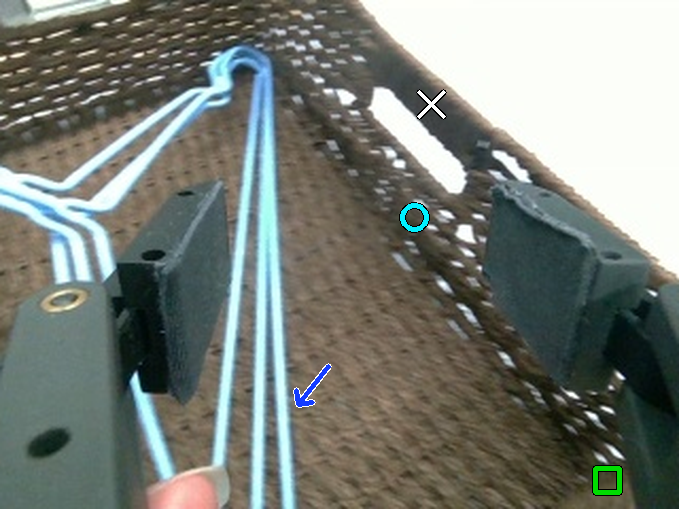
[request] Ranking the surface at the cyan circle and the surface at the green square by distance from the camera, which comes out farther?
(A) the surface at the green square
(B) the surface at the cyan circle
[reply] B
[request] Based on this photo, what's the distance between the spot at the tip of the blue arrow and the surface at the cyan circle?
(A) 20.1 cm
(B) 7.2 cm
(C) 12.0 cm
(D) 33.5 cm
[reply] C
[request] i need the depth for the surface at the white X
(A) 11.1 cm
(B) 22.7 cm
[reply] B
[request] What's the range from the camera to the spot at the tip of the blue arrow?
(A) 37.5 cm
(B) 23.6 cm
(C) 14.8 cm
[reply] B
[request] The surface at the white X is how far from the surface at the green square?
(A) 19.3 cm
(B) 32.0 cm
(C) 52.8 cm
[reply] A
